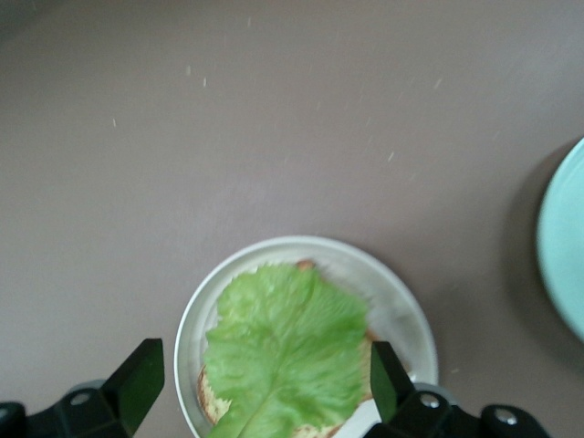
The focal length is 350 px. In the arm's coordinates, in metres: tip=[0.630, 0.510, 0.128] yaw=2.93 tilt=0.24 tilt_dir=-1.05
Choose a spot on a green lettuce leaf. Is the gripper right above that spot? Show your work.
Green lettuce leaf: pixel (287, 342)
Spot straight below the gripper: (299, 309)
Offset right in the picture ≈ -0.009 m
Offset up in the picture ≈ -0.023 m
Picture right, in the arm's axes = (cos(yaw), sin(yaw)) = (cos(2.93), sin(2.93)) = (-0.978, 0.210)
Picture up, in the arm's axes = (-sin(yaw), cos(yaw)) = (-0.210, -0.978)
Move = offset right × picture right + offset up × picture up = -0.009 × (-0.978, 0.210) + (-0.023) × (-0.210, -0.978) = (0.014, 0.021) m
New position = tip + move = (0.630, 0.510) + (0.014, 0.021) = (0.644, 0.531) m
Distance to move = √(0.014² + 0.021²) = 0.025 m
Lined up (within 0.02 m)? 0.025 ≥ 0.02, so no
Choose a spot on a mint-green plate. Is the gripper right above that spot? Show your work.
Mint-green plate: pixel (565, 246)
Spot straight below the gripper: (299, 309)
Offset right in the picture ≈ 0.190 m
Offset up in the picture ≈ 0.044 m
Picture right, in the arm's axes = (cos(yaw), sin(yaw)) = (cos(2.93), sin(2.93)) = (-0.978, 0.210)
Picture up, in the arm's axes = (-sin(yaw), cos(yaw)) = (-0.210, -0.978)
Move = offset right × picture right + offset up × picture up = 0.190 × (-0.978, 0.210) + 0.044 × (-0.210, -0.978) = (-0.195, -0.003) m
New position = tip + move = (0.630, 0.510) + (-0.195, -0.003) = (0.435, 0.507) m
Distance to move = √((-0.195)² + (-0.003)²) = 0.195 m
Lined up (within 0.02 m)? 0.195 ≥ 0.02, so no
